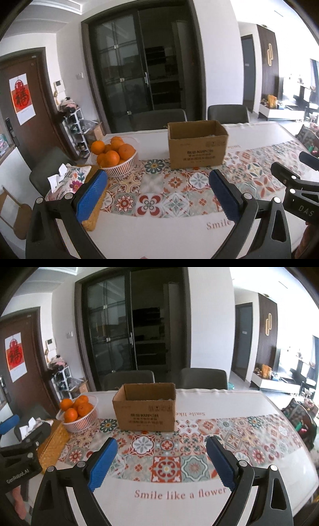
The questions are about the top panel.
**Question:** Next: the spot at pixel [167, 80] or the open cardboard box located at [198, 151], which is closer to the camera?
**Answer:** the open cardboard box located at [198, 151]

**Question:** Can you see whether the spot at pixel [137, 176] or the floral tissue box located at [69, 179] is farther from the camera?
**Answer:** the spot at pixel [137, 176]

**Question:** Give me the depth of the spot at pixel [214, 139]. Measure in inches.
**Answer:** 16.5 in

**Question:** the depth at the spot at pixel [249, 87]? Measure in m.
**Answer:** 2.601 m

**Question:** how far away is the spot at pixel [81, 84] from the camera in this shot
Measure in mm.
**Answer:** 1500 mm

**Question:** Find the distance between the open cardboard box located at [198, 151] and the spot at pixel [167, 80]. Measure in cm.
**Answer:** 154.2 cm

